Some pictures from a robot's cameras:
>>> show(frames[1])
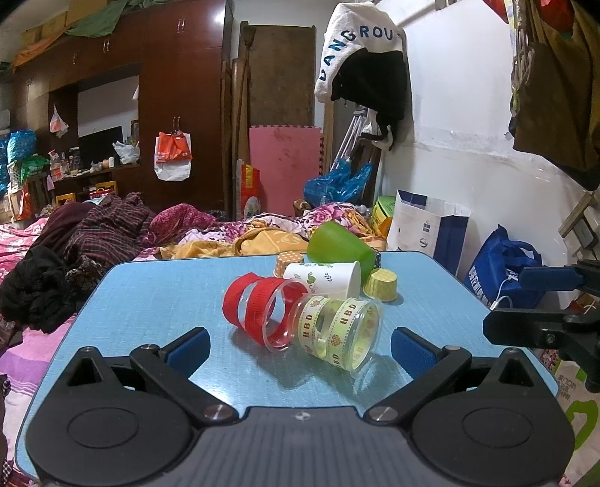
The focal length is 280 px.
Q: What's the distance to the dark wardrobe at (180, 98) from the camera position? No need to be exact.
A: 72in
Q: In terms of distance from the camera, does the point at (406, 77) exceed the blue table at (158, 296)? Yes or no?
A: Yes
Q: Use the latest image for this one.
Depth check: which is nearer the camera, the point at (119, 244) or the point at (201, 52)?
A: The point at (119, 244)
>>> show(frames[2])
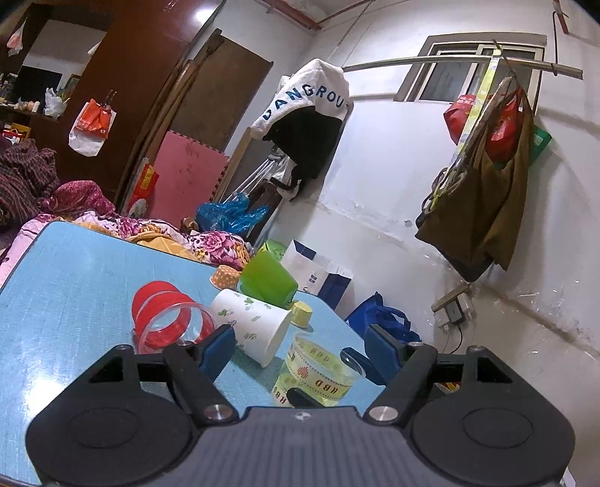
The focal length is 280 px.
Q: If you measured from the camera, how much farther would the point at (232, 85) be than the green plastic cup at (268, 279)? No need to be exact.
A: 73in
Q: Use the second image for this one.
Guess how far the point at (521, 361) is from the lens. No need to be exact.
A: 22in
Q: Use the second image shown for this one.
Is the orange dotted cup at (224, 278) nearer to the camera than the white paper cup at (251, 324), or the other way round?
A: The white paper cup
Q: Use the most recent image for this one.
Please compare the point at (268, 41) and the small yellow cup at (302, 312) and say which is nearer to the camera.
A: The small yellow cup at (302, 312)
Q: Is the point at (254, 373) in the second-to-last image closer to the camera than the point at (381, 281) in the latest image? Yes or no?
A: Yes
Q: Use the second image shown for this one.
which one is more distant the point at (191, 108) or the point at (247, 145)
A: The point at (247, 145)
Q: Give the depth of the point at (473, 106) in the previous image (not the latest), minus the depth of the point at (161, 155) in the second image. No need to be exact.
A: -59in
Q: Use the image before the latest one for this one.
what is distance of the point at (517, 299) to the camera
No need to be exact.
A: 20in
